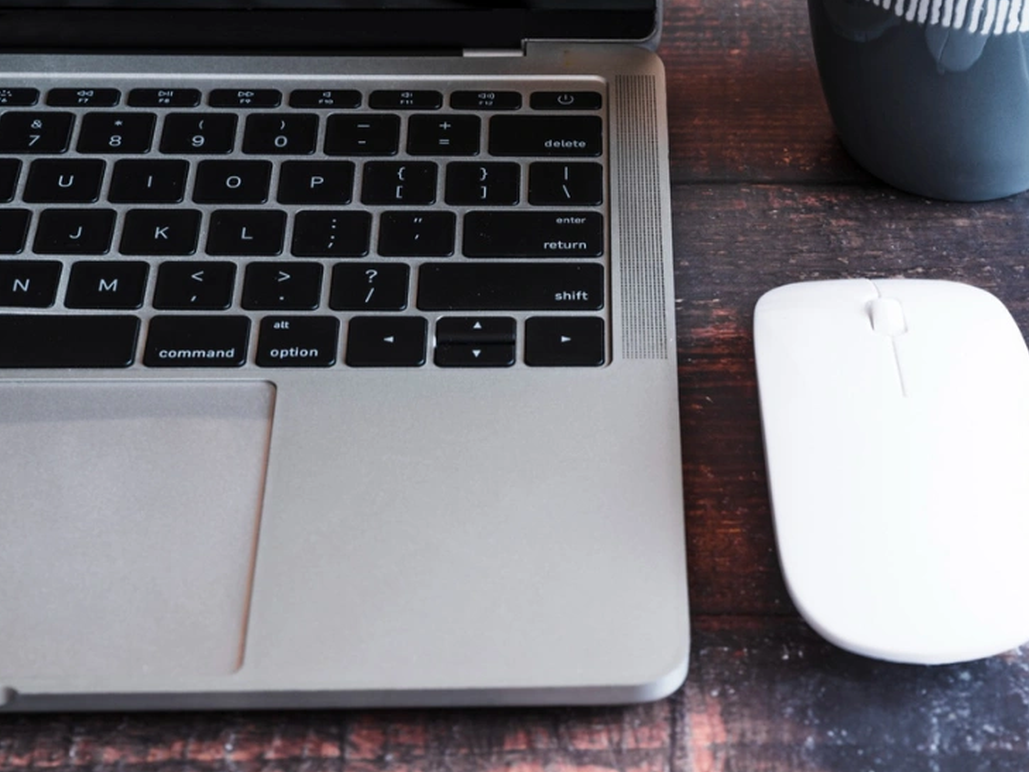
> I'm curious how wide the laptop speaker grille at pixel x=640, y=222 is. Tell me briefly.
I'd estimate 1.0 centimeters.
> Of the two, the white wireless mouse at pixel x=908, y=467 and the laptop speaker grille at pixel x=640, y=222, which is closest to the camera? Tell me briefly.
The white wireless mouse is closer to the camera.
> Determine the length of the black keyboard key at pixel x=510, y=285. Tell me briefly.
Estimated 4.1 centimeters.
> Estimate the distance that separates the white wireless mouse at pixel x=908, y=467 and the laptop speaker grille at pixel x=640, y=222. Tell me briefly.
Estimated: 8.8 centimeters.
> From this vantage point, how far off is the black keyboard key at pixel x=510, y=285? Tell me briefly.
It's about 32.2 centimeters away.
